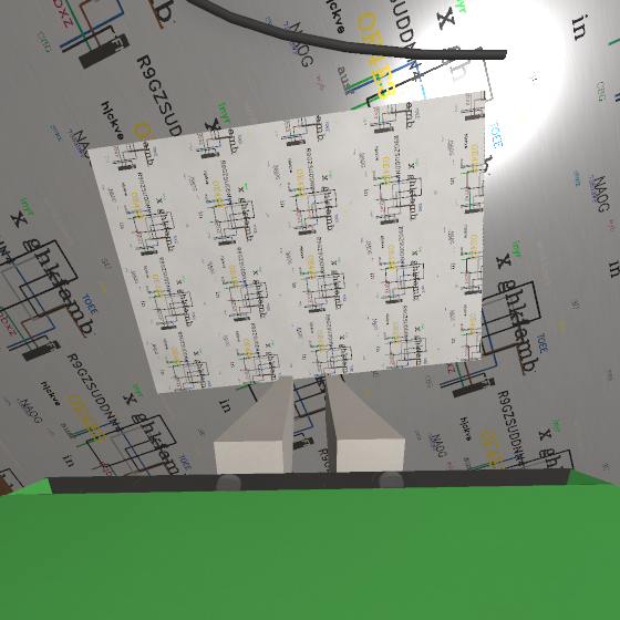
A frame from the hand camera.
Question: Looking at this photo, would you say the surface at [319, 126] is nearer to the camera than the surface at [469, 355]? Yes or no?
Answer: yes

Question: Quick check: how far is the surface at [91, 23] from the surface at [469, 355]?
Answer: around 0.383 meters

Question: Find the distance between the surface at [319, 126] and the surface at [498, 429].
Answer: around 0.309 meters

Question: Which is farther away in this picture, the surface at [486, 57] or the surface at [498, 429]?
Answer: the surface at [498, 429]

Question: Can you tell how far the surface at [60, 107] is from the camera?
Answer: around 0.240 meters

Question: Estimate the distance between the camera and the surface at [91, 23].
Answer: around 0.226 meters

